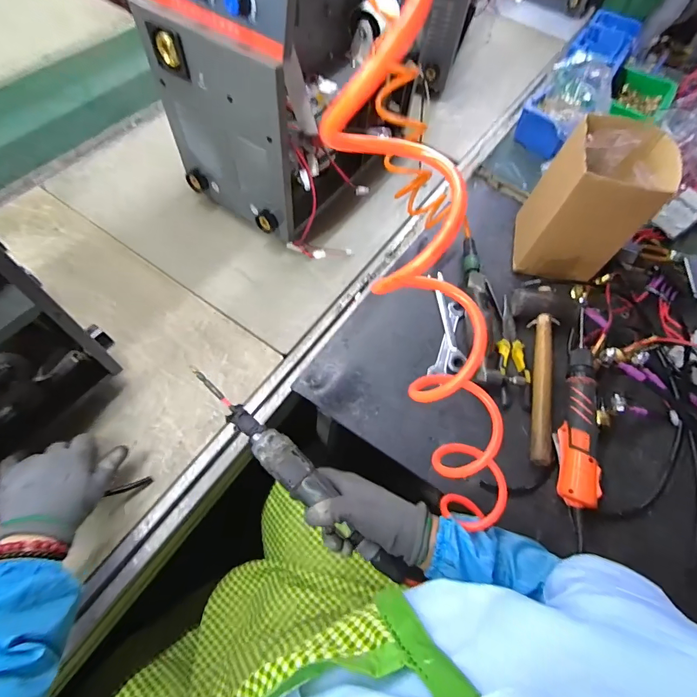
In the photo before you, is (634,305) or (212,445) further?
(634,305)

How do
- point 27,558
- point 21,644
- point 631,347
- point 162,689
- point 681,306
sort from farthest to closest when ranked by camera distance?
point 681,306, point 631,347, point 162,689, point 27,558, point 21,644

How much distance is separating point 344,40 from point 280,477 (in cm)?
69.0

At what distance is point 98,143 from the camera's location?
82.2 centimetres

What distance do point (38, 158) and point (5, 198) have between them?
0.719 ft

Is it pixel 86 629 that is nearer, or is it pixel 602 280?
pixel 86 629

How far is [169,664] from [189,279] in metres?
0.607

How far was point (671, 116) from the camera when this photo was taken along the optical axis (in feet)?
2.873

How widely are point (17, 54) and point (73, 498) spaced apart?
1.435m

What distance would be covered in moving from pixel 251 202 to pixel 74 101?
2.240 ft

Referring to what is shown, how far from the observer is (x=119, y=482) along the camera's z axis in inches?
20.17

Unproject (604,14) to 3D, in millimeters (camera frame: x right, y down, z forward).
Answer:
(758, -989, 1148)

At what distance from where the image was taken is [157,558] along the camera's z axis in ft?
1.690

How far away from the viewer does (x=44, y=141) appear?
907 mm

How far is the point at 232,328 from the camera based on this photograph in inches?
25.03

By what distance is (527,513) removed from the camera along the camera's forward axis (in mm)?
535

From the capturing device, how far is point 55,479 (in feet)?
1.372

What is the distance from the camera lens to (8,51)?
1.134m

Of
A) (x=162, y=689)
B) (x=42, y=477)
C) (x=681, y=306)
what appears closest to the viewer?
(x=42, y=477)

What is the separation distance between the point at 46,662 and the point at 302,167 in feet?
2.043

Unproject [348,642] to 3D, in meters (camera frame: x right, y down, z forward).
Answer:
(0.000, 0.228, 0.301)

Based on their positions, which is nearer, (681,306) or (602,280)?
(602,280)

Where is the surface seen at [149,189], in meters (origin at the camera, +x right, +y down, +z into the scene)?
(-0.392, -0.312, 0.762)
